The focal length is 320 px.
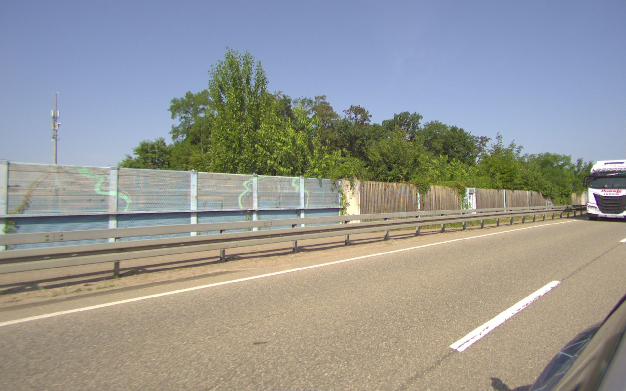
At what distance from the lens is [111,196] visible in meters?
7.94

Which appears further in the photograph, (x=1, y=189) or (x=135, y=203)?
(x=135, y=203)

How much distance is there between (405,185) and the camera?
1623cm

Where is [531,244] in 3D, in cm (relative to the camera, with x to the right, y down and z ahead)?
(673, 153, 977)

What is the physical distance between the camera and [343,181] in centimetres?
1325

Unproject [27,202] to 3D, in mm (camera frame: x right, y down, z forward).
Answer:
(-6037, 221, 6948)

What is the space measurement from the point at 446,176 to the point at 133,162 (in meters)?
34.2

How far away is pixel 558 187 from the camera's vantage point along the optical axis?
104 ft

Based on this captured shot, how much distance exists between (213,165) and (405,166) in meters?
10.6

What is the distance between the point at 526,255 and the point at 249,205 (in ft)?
25.4

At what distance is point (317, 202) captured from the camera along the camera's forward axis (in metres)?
12.3

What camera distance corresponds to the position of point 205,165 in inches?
543

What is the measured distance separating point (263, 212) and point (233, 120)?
4414mm

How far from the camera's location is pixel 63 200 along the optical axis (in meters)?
7.35

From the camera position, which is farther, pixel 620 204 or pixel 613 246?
pixel 620 204

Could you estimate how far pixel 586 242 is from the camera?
408 inches

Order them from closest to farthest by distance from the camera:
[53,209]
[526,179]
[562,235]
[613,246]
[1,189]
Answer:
[1,189] → [53,209] → [613,246] → [562,235] → [526,179]

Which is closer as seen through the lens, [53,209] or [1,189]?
[1,189]

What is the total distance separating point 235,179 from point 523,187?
96.5ft

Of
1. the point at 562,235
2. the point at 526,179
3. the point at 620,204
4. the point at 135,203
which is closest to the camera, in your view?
the point at 135,203

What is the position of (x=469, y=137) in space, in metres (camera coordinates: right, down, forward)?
(30.85, -9.98, 61.97)

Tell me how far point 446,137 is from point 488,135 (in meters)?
18.3

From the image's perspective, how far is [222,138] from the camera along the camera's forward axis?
46.0 feet
